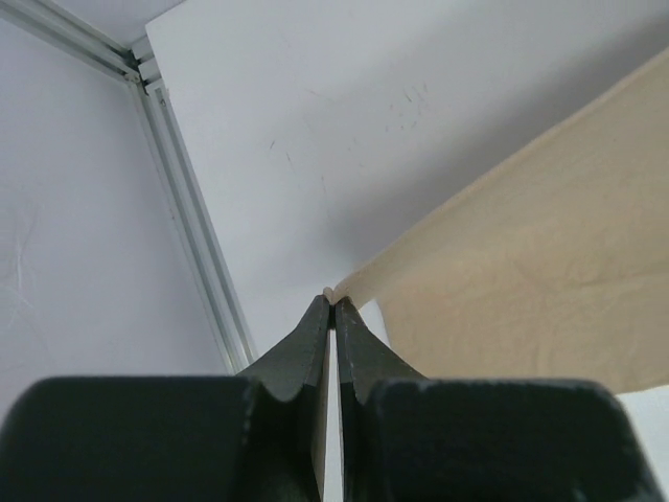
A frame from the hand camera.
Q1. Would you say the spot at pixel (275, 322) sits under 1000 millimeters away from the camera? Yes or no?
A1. yes

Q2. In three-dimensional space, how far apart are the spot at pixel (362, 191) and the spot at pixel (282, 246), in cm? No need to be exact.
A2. around 11 centimeters

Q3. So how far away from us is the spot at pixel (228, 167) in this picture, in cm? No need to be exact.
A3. around 48 centimeters

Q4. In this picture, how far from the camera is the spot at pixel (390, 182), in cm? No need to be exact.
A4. around 44 centimeters

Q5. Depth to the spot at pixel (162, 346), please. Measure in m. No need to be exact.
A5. around 0.45 meters

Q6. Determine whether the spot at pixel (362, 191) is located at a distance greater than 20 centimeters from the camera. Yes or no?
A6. yes

